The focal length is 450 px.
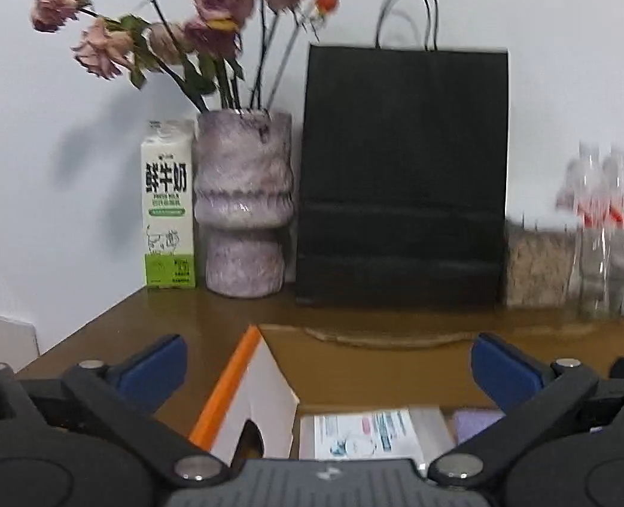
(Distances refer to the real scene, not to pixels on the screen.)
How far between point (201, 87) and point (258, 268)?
24.1cm

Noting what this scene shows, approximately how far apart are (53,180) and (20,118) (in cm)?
15.1

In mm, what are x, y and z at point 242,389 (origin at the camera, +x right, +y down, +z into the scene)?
(-40, 78, 247)

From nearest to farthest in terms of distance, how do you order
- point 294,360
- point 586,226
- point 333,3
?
point 294,360 → point 333,3 → point 586,226

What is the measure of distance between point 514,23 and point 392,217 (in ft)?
1.161

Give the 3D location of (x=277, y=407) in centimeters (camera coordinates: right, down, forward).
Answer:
(-2.3, 10.2, 28.3)

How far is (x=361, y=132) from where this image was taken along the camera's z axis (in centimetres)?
51.7

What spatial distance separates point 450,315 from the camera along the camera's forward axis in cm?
52.5

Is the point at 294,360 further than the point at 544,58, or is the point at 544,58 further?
the point at 544,58

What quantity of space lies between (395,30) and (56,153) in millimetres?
607

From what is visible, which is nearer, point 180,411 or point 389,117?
point 180,411

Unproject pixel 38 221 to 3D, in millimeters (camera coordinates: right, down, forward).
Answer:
(-517, -53, 732)

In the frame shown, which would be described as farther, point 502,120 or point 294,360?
point 502,120

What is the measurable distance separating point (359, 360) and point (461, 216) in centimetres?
27.7

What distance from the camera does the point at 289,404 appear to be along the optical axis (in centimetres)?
30.6

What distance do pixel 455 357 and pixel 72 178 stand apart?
688 millimetres

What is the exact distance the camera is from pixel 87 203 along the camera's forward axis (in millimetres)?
706

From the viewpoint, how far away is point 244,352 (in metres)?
0.271

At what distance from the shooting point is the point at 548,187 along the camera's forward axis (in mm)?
593

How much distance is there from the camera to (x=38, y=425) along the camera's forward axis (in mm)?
64

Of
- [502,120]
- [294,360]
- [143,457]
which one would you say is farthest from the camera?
[502,120]

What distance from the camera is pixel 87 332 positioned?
444mm

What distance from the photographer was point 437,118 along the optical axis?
0.497 m
